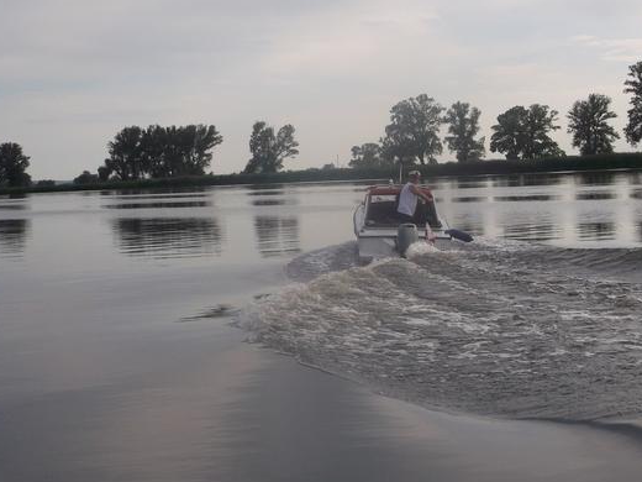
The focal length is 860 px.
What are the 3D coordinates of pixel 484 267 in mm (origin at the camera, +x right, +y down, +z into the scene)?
(3645, 595, 18981)

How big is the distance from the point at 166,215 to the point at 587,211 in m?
28.3

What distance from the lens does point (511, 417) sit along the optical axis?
7863 mm

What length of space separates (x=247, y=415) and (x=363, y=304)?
694cm

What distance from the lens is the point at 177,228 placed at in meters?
41.5

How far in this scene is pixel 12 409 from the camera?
361 inches

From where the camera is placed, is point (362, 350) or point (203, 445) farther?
point (362, 350)

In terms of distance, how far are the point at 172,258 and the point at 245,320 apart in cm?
1212

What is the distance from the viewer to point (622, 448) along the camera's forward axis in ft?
21.9

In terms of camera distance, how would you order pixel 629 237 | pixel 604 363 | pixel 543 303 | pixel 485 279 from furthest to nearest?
pixel 629 237 → pixel 485 279 → pixel 543 303 → pixel 604 363

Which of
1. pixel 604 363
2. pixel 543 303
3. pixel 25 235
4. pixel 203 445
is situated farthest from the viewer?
pixel 25 235

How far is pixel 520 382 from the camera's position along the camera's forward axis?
29.5 ft

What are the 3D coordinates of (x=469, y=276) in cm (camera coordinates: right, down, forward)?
(312, 74, 1789)

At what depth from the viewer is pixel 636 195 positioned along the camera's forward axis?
4922 centimetres

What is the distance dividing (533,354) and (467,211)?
33432 millimetres

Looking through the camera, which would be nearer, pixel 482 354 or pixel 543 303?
pixel 482 354

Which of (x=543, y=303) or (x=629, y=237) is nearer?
(x=543, y=303)

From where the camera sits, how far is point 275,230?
37.2 meters

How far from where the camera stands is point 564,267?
1820cm

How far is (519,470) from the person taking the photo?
6442 mm

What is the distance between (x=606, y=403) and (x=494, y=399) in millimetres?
1100

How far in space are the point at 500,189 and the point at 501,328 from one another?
213ft

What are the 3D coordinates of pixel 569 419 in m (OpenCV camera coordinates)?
(2.20, 1.57, 7.59)
